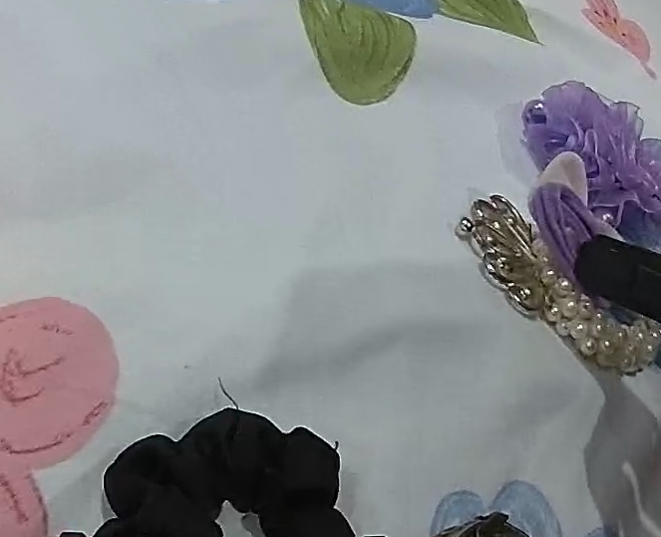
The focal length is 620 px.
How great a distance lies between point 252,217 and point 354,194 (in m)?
0.035

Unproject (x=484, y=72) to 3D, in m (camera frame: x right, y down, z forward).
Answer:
(0.070, -0.090, 0.263)

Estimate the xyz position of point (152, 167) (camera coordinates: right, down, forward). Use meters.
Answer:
(-0.047, -0.028, 0.161)

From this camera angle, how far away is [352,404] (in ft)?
0.477

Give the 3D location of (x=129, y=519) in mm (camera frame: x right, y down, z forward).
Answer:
(-38, 47, 105)

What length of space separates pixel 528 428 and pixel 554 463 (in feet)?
0.042

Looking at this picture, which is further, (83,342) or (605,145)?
(605,145)

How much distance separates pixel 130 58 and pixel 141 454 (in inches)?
4.96

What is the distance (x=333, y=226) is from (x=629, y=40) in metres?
0.378

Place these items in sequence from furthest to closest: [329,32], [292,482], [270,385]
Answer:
[329,32] → [270,385] → [292,482]

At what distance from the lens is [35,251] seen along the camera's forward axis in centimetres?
13.6

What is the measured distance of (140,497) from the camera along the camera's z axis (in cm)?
10.8

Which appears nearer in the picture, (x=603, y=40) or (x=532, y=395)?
(x=532, y=395)

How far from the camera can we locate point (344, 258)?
169 millimetres

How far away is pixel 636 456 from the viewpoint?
17.5 cm

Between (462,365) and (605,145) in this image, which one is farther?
(605,145)

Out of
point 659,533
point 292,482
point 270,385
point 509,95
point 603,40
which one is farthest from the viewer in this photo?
point 603,40

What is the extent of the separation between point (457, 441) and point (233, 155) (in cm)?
9.9

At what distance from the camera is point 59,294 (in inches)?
5.23

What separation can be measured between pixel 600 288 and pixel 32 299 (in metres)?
0.163

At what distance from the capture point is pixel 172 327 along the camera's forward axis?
139 millimetres

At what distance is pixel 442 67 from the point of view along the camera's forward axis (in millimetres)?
247

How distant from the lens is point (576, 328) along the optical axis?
19.0 cm
